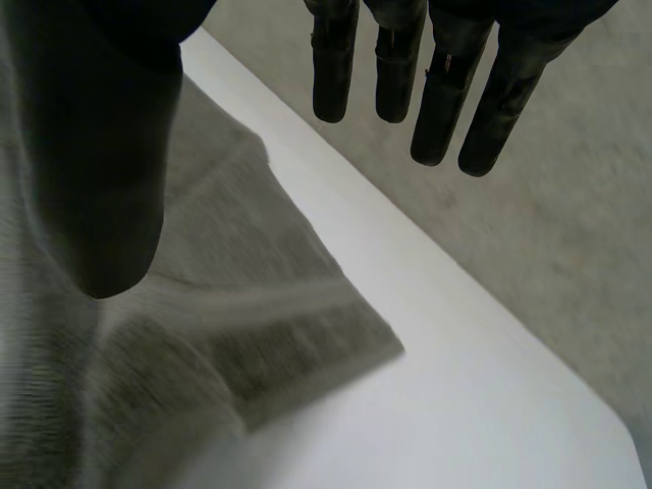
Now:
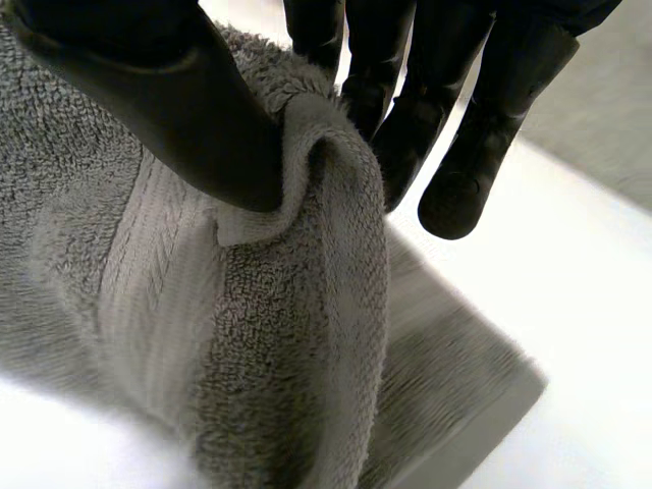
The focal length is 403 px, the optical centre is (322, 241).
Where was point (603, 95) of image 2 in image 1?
[503, 229]
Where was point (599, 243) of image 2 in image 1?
[487, 350]
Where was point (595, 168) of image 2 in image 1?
[491, 283]
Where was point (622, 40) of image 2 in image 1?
[520, 193]
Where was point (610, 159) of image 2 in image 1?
[502, 278]
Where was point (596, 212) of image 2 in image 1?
[488, 321]
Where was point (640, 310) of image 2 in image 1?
[509, 410]
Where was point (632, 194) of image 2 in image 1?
[514, 309]
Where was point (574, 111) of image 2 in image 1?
[481, 235]
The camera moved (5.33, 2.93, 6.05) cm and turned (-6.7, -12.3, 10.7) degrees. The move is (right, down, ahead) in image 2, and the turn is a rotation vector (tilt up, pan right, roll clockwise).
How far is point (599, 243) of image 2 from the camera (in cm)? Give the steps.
Match in image 1: (487, 350)
Lens distortion: small
With the camera's turn undone = (487, 350) rotated by (6.7, 12.3, -10.7) degrees = (610, 267)
Shift in y = 267 - 243 = 24 px
Pixels from centre = 267 - 241 = 26 px
Depth = (focal length × move down - pixels from centre × move ahead) / shift = (403 × 2.93 - 26 × 6.05) / 24 = (1180.79 - 157.3) / 24 = 1023.49 / 24 = 42.6 cm
